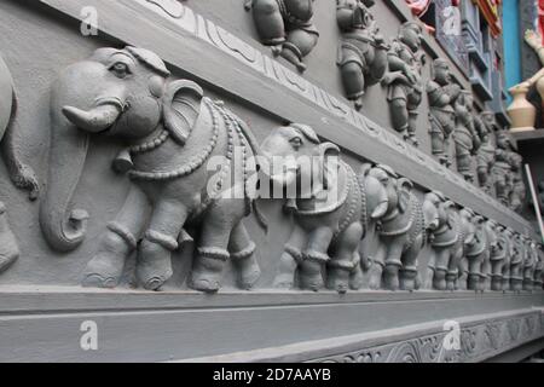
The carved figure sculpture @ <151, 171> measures 1.6 ft across.
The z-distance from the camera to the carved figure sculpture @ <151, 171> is 5.4 ft.
